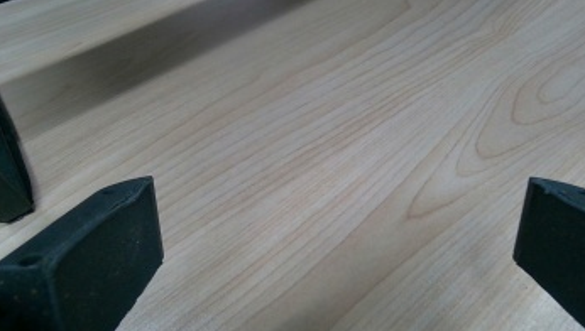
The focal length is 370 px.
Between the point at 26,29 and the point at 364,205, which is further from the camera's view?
the point at 26,29

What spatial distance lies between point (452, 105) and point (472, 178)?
0.07m

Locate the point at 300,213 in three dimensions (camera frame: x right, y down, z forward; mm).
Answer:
(5, 30, 226)

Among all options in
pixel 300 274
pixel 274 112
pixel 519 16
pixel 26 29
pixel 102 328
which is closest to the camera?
pixel 102 328

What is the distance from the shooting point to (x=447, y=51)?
0.33 meters

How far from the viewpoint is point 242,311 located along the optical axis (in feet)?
0.62

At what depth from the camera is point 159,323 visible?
0.19m

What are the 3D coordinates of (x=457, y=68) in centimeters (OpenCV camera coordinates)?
(14.0, -8.3, 30.9)

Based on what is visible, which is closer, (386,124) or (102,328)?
(102,328)

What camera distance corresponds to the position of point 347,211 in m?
0.22

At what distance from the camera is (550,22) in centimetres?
34.3

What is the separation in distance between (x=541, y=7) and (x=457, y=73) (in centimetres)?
15.1

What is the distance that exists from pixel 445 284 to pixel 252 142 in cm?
16.1

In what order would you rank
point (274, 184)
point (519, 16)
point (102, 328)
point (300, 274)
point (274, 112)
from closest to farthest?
1. point (102, 328)
2. point (300, 274)
3. point (274, 184)
4. point (274, 112)
5. point (519, 16)

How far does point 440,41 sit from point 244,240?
0.861 feet

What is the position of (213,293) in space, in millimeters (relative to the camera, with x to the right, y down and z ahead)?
(-42, 69, 197)

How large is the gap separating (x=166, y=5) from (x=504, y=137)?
418 mm

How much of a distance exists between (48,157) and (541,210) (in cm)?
32.4

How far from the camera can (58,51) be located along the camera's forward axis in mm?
416

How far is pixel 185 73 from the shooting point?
35.2cm

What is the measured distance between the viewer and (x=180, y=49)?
1.267 ft

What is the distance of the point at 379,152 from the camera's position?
253 mm

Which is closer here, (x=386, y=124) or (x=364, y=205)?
(x=364, y=205)
